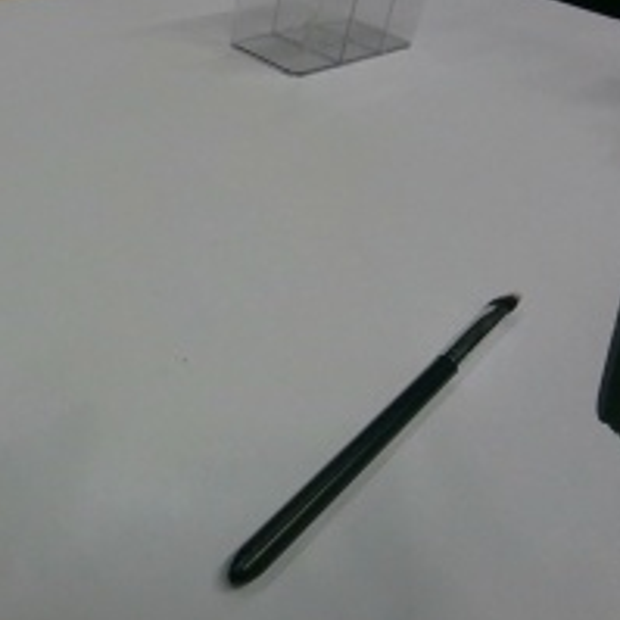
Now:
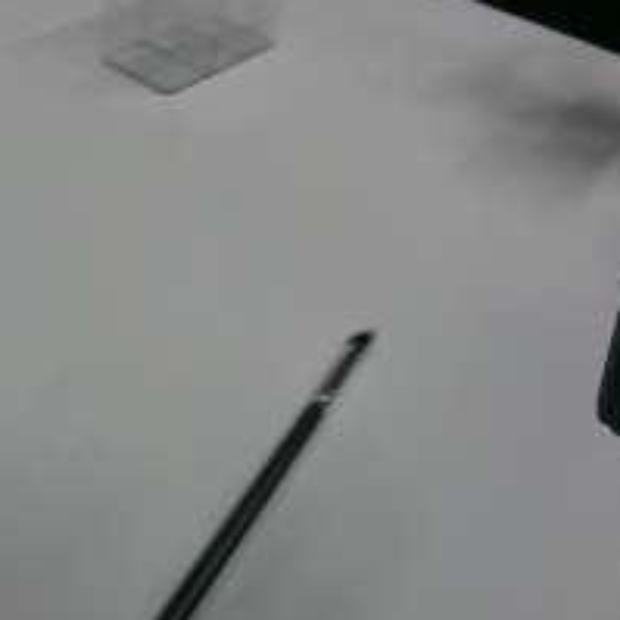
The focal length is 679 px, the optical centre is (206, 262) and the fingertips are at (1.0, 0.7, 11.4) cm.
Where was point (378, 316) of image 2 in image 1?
[522, 285]
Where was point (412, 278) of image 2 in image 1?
[562, 255]
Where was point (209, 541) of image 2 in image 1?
[306, 480]
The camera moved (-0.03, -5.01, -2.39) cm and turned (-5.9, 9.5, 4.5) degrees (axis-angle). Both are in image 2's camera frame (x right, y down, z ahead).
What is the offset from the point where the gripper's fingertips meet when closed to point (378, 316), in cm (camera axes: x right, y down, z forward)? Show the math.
Match in image 1: (522, 285)
Lens distortion: small
With the camera's turn undone = (522, 285) rotated by (5.9, -9.5, -4.5) degrees = (393, 196)
Shift in y = 196 − 316 = -120 px
Pixels from centre = 196 − 262 = -66 px
Depth = (focal length × move down − pixels from centre × move ahead) / shift = (679 × (-5.01) − (-66) × (-2.39)) / (-120) = (-3401.79 − 157.74) / (-120) = -3559.53 / (-120) = 29.7 cm
Right of the camera = (x − centre x) × depth / focal length = (378 − 206) × 29.7 / 679 = 7.5 cm
Down from the camera = (y − centre y) × depth / focal length = (316 − 262) × 29.7 / 679 = 2.4 cm
From the fingertips = (right, down, depth) − fingertips = (7.5, 2.4, 29.7) − (1.0, 0.7, 11.4) = (6.5, 1.7, 18.3) cm
Between the fingers? no
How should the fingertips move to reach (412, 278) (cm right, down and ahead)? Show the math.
Match in image 1: (562, 255)
Lens distortion: small
With the camera's turn undone = (562, 255) rotated by (5.9, -9.5, -4.5) degrees = (427, 165)
Shift in y = 165 − 278 = -113 px
Pixels from centre = 165 − 262 = -97 px
Depth = (focal length × move down − pixels from centre × move ahead) / shift = (679 × (-5.01) − (-97) × (-2.39)) / (-113) = (-3401.79 − 231.83) / (-113) = -3633.62 / (-113) = 32.2 cm
Right of the camera = (x − centre x) × depth / focal length = (412 − 206) × 32.2 / 679 = 9.8 cm
Down from the camera = (y − centre y) × depth / focal length = (278 − 262) × 32.2 / 679 = 0.8 cm
From the fingertips = (right, down, depth) − fingertips = (9.8, 0.8, 32.2) − (1.0, 0.7, 11.4) = (8.8, 0.1, 20.8) cm
Between the fingers? no
